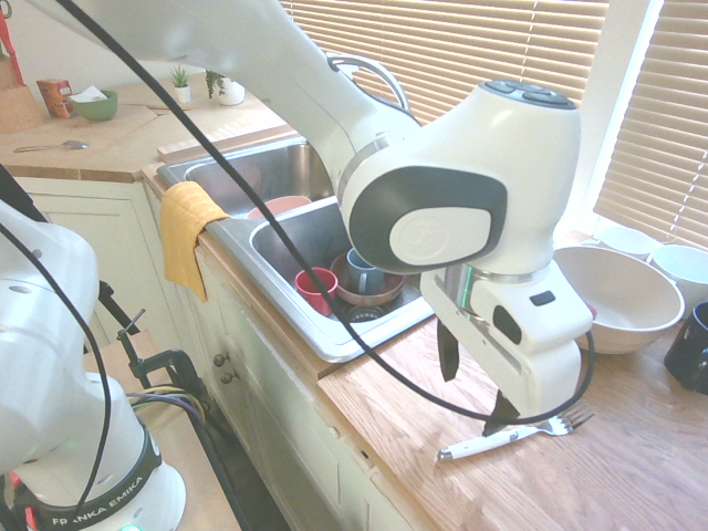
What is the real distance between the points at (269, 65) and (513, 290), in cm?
25.2
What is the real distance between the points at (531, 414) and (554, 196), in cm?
18.0
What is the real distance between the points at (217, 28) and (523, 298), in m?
0.28
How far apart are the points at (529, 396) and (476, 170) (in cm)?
19.4
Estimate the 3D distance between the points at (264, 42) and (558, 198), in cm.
23.4
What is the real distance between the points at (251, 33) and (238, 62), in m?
0.02
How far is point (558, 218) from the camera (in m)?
0.32
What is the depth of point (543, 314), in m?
0.33
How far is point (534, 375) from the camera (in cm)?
33.8
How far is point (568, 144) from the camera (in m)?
0.29
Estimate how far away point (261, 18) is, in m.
0.29
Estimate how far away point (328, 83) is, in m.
0.34
